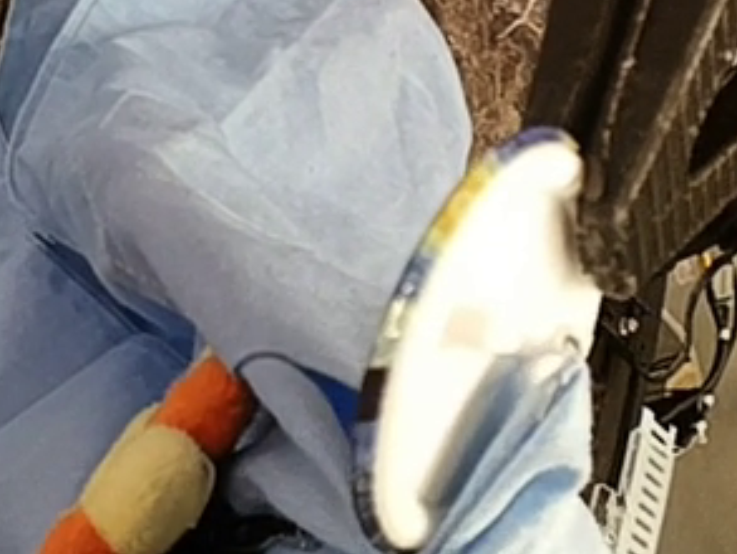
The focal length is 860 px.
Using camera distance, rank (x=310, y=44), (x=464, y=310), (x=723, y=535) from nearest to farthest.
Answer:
(x=464, y=310), (x=310, y=44), (x=723, y=535)

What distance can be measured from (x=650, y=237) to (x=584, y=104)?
1.7cm

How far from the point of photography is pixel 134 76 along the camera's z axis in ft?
1.029

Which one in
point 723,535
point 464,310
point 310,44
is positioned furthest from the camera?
point 723,535

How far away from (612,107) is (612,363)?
0.479m

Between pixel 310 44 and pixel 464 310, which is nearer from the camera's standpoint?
pixel 464 310

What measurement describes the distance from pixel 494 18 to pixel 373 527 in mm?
564

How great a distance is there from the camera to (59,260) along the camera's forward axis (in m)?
0.323

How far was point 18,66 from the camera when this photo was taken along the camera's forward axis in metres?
0.345

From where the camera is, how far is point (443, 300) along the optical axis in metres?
0.077

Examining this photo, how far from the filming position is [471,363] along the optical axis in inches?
3.29

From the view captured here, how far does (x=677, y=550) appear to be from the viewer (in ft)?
1.726

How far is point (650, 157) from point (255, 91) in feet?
0.781

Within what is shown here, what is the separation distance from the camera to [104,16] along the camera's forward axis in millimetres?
326

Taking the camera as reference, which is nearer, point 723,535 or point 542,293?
point 542,293

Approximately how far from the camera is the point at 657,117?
0.276 feet

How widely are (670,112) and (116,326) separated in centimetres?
27.0

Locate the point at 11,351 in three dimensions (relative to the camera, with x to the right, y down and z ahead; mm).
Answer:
(-131, 29, 299)

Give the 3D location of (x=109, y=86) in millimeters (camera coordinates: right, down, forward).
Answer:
(-99, -73, 315)

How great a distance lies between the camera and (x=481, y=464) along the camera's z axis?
0.087 m

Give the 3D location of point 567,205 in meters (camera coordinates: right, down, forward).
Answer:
(0.020, -0.007, 0.086)
